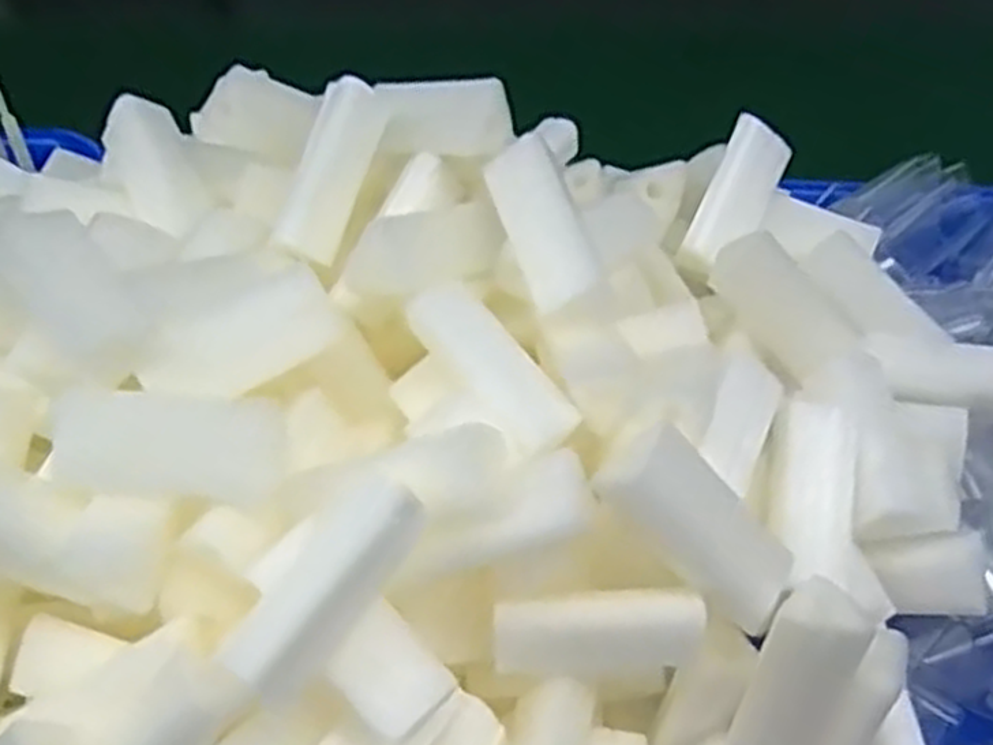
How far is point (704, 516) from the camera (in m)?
0.21
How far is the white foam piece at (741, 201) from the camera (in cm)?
30.6
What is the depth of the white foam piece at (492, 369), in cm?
23.1
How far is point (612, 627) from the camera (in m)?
0.22
